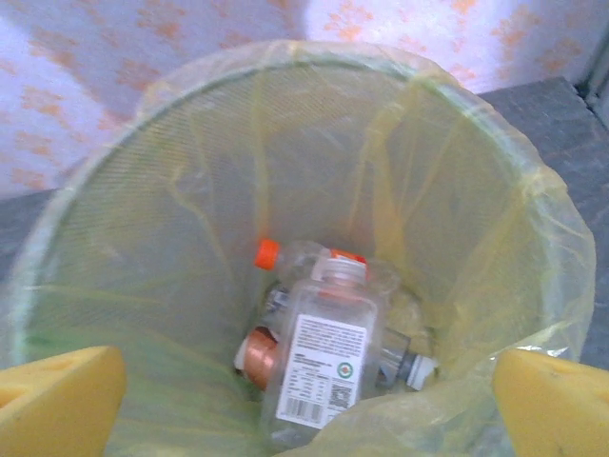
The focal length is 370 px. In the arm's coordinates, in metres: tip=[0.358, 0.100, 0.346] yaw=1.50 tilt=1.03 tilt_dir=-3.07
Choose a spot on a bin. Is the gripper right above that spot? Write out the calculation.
Bin: at (171, 190)
Where the gripper would land: (350, 401)
Error right in the image ~ -0.121 m
Error up in the image ~ 0.139 m
Image right, in the arm's axes = (cos(yaw), sin(yaw)) = (cos(1.50), sin(1.50)) = (0.071, 0.997)
Image up, in the arm's axes = (-sin(yaw), cos(yaw)) = (-0.997, 0.071)
Move = error right * image right + error up * image up = -0.121 * (0.071, 0.997) + 0.139 * (-0.997, 0.071) = (-0.147, -0.111) m
Target = tip + move = (0.358, 0.100) + (-0.147, -0.111) = (0.211, -0.011) m
Distance to move = sqrt((-0.147)**2 + (-0.111)**2) = 0.184 m
Lined up (within 0.02 m)? 0.184 >= 0.02, so no
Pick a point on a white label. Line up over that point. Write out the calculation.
White label: at (319, 367)
Where the gripper would land: (350, 401)
Error right in the image ~ -0.041 m
Error up in the image ~ 0.041 m
Image right, in the arm's axes = (cos(yaw), sin(yaw)) = (cos(1.50), sin(1.50)) = (0.071, 0.997)
Image up, in the arm's axes = (-sin(yaw), cos(yaw)) = (-0.997, 0.071)
Move = error right * image right + error up * image up = -0.041 * (0.071, 0.997) + 0.041 * (-0.997, 0.071) = (-0.044, -0.038) m
Target = tip + move = (0.358, 0.100) + (-0.044, -0.038) = (0.314, 0.062) m
Distance to move = sqrt((-0.044)**2 + (-0.038)**2) = 0.058 m
Lined up before the move (within 0.02 m)? 0.058 >= 0.02, so no
